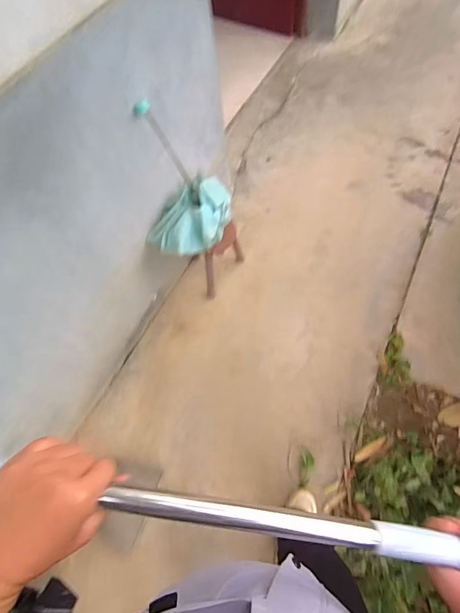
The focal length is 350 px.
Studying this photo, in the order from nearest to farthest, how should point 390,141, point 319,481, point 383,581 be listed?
point 383,581, point 319,481, point 390,141

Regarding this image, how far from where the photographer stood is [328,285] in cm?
156.0

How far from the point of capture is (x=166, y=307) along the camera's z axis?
1.510 m

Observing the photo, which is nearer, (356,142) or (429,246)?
(429,246)

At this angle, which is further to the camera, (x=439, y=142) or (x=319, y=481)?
(x=439, y=142)

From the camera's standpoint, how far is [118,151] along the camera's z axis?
3.276ft

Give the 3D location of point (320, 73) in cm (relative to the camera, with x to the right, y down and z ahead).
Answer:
(57.7, -148.8, 223.5)

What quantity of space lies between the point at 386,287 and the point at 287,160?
88.3cm

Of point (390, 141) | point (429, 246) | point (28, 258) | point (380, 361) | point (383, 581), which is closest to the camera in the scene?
point (28, 258)

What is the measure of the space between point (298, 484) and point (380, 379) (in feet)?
1.679

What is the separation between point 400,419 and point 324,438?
303mm

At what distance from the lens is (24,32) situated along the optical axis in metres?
0.661

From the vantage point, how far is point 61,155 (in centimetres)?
85.1

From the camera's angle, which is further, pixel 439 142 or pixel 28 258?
pixel 439 142

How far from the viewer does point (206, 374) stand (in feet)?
4.627

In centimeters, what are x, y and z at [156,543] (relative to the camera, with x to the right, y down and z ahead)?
(-24.9, 80.6, 118.6)

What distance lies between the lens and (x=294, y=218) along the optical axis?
68.25 inches

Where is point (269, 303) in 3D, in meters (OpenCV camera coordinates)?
(0.171, -0.013, 1.513)

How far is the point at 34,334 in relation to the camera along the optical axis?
3.306 feet

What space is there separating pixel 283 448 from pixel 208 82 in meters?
1.346

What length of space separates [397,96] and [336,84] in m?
0.369

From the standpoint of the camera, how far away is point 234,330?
4.802 ft

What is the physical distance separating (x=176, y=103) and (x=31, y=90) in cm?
49.8
